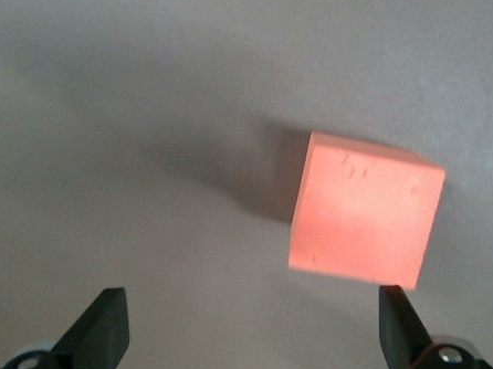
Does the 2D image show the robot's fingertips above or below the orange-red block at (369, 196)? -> below
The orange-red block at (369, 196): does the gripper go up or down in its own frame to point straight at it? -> up
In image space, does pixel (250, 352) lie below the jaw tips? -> yes
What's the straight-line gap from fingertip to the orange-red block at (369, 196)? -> 6.9 cm
